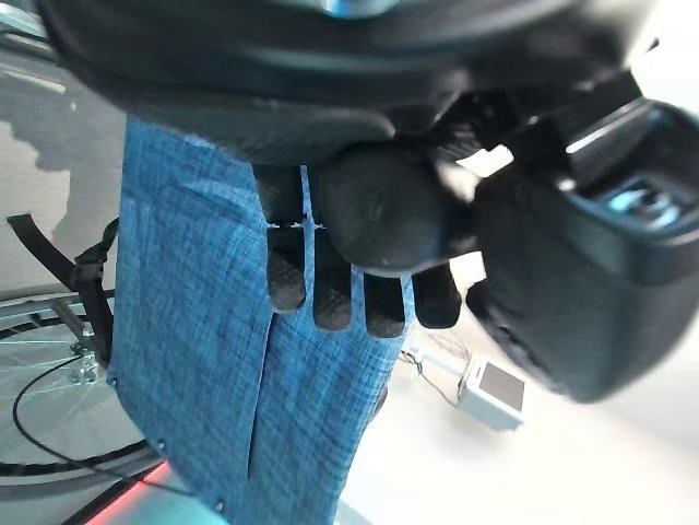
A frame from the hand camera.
The distance between the lens and the spot at pixel (338, 131) is 63 mm.
The spot at pixel (389, 221) is at a depth of 71 mm.
The spot at pixel (558, 36) and the spot at pixel (338, 131) sit about 36 mm from each other.
The distance from the camera to the spot at pixel (575, 107) is 55 mm.
The depth of the spot at pixel (558, 36) is 42 mm.
